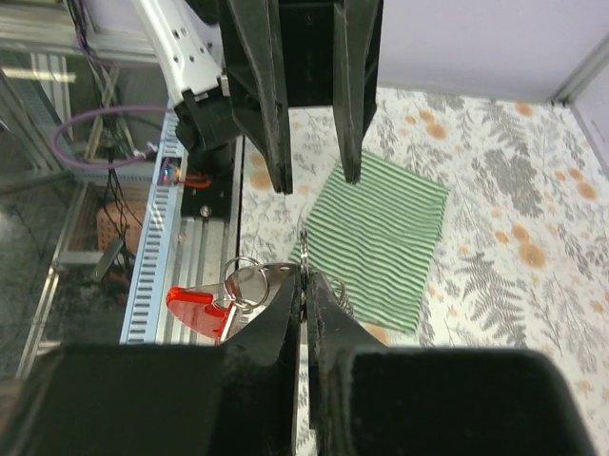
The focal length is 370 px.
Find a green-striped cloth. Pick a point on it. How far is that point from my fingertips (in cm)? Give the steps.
Where the fingertips would meet: pixel (306, 278), depth ≈ 14.9 cm
Green-striped cloth: pixel (375, 230), depth ≈ 56.0 cm
Forward = object depth − fingertip depth = 56.0 − 14.9 = 41.1 cm
Right of the fingertips ≈ 10.2 cm
Down from the fingertips ≈ -2.1 cm
Total distance = √(forward² + right² + down²) = √(41.1² + 10.2² + (-2.1)²) = 42.4 cm
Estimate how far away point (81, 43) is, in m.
0.654
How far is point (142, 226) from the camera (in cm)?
51.6
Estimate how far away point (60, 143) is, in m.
0.560
